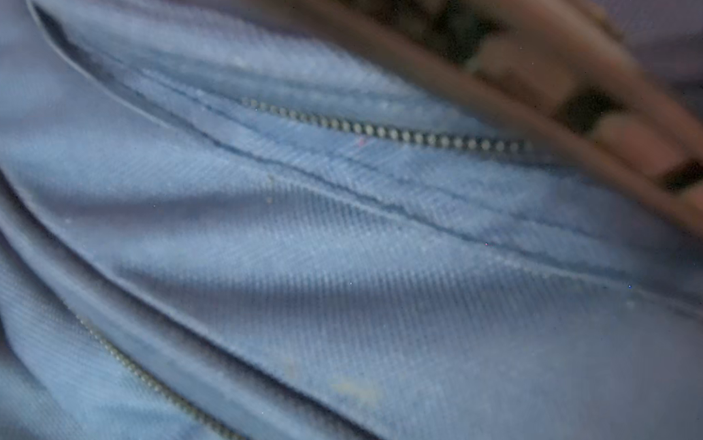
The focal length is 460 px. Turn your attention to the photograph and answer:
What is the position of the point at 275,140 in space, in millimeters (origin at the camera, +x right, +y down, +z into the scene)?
(-13, -12, 80)

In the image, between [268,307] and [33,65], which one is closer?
[268,307]

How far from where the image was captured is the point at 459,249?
73mm

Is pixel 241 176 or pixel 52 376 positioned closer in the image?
pixel 241 176

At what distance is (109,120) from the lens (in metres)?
0.091

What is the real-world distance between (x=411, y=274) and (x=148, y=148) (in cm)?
5.2

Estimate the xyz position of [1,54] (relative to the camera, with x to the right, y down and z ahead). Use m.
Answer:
(-0.078, -0.034, 0.111)

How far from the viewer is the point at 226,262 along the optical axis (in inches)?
3.17

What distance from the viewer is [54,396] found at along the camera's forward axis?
106mm

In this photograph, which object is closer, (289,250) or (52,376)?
(289,250)

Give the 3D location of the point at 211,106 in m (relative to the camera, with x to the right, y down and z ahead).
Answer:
(-0.024, -0.018, 0.083)

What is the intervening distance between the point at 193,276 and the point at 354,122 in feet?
0.123

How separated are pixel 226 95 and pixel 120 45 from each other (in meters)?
0.021

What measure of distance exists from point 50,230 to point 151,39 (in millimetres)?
41

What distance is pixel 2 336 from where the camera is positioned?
0.111m

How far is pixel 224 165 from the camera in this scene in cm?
8.2

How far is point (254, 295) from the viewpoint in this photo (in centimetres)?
7.9

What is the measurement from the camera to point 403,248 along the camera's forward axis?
74 mm

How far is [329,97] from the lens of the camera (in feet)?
0.234

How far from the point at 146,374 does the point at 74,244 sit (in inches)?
1.03

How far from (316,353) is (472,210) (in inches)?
1.33
